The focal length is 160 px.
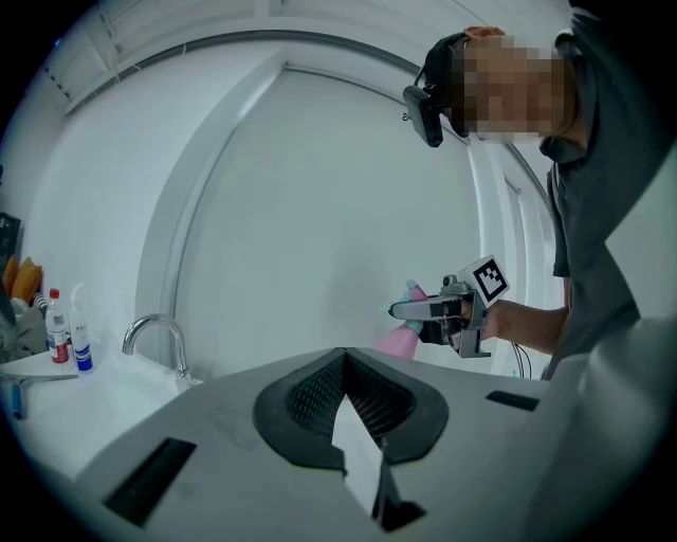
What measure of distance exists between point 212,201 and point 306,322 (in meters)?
0.601

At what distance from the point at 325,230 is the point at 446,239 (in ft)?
2.123

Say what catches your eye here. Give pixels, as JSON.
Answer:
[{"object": "curved faucet", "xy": [156, 319]}]

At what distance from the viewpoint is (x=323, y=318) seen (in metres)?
0.580

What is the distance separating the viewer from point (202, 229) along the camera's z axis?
1.597ft

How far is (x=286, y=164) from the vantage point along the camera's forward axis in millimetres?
576

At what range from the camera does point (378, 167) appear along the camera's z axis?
67.7cm

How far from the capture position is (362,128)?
675 mm

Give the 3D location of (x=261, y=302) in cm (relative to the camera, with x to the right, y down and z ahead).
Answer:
(-28.0, 10.8, 53.2)

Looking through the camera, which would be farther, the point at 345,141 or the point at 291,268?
the point at 345,141

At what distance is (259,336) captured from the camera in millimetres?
522

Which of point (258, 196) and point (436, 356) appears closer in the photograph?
point (258, 196)

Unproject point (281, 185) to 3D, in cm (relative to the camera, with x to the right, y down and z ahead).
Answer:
(-23.1, -34.3, 56.9)

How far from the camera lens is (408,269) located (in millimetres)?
681

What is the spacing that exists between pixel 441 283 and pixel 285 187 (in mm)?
843

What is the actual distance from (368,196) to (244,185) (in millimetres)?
516

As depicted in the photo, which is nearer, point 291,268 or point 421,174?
point 291,268

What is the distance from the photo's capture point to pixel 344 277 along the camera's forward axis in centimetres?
60.8
